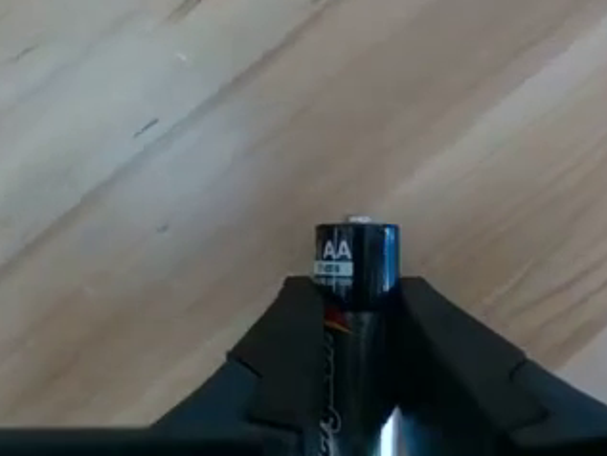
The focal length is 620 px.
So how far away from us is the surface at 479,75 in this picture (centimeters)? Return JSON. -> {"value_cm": 11.0}
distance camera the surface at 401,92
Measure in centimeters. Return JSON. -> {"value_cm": 11.0}
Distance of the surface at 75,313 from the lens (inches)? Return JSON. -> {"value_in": 4.3}
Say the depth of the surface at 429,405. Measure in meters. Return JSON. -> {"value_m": 0.080}
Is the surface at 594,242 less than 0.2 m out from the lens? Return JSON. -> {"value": true}
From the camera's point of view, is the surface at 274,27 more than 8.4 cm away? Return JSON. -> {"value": true}
